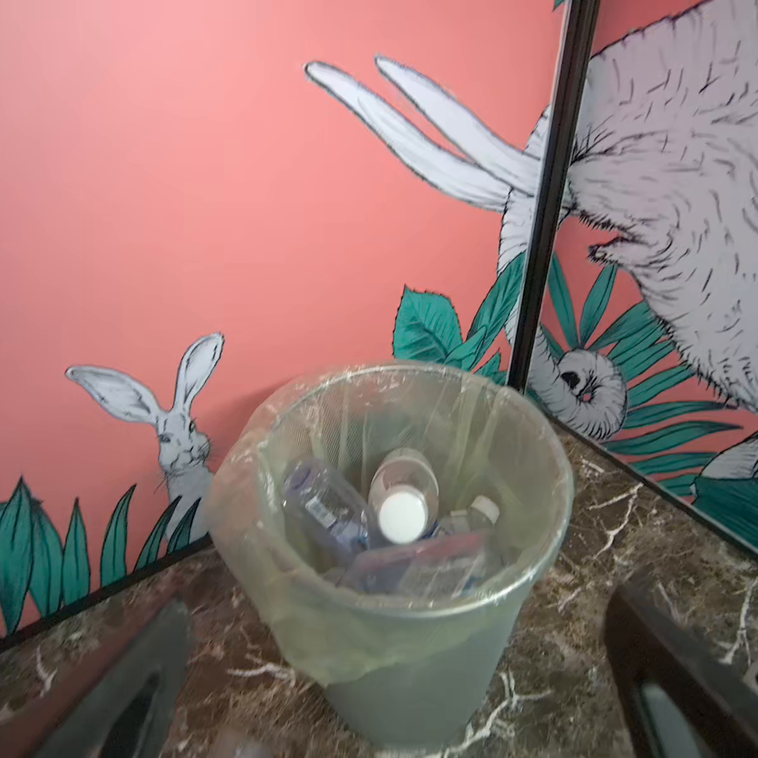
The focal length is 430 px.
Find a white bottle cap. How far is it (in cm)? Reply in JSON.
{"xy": [401, 509], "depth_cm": 36.3}
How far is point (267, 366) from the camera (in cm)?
60.4
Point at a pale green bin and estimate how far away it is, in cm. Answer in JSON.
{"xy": [390, 655], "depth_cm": 28.0}
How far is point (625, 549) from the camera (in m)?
0.61
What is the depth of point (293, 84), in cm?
48.2
